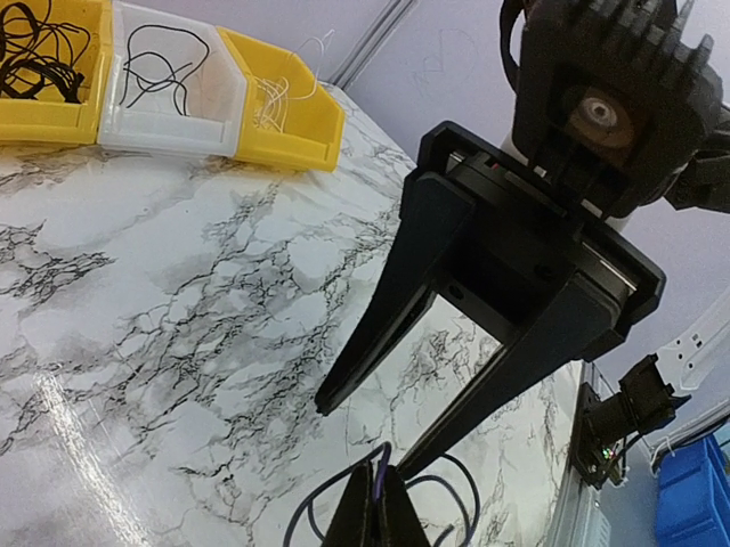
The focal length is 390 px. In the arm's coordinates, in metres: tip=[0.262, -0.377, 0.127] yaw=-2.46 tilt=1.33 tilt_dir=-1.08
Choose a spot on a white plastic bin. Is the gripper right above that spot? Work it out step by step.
White plastic bin: pixel (145, 122)
Spot straight below the gripper: (235, 528)
Gap right in the picture ≈ -0.155 m
Gap up in the picture ≈ 0.223 m
Picture right, in the arm's axes = (cos(yaw), sin(yaw)) = (cos(-2.46), sin(-2.46)) = (-0.777, -0.630)
Picture up, in the arm's axes = (-sin(yaw), cos(yaw)) = (0.630, -0.777)
Move = gap right · picture right + gap up · picture up = -0.155 · (-0.777, -0.630) + 0.223 · (0.630, -0.777) = (0.261, -0.076) m
Target = tip + move = (0.262, -0.377) + (0.261, -0.076) = (0.523, -0.453) m
Distance to move = √(0.261² + (-0.076)²) = 0.272 m
Lined up (within 0.02 m)? 0.272 ≥ 0.02, so no
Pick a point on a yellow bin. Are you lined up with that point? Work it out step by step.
Yellow bin: pixel (308, 143)
Spot straight below the gripper: (235, 528)
Gap right in the picture ≈ -0.028 m, ignoring height (the point only appears right of the landing spot because of the viewpoint)
Gap up in the picture ≈ 0.328 m
Picture right, in the arm's axes = (cos(yaw), sin(yaw)) = (cos(-2.46), sin(-2.46)) = (-0.777, -0.630)
Picture up, in the arm's axes = (-sin(yaw), cos(yaw)) = (0.630, -0.777)
Move = gap right · picture right + gap up · picture up = -0.028 · (-0.777, -0.630) + 0.328 · (0.630, -0.777) = (0.228, -0.237) m
Target = tip + move = (0.262, -0.377) + (0.228, -0.237) = (0.490, -0.614) m
Distance to move = √(0.228² + (-0.237)²) = 0.329 m
Lined up (within 0.02 m)? 0.329 ≥ 0.02, so no
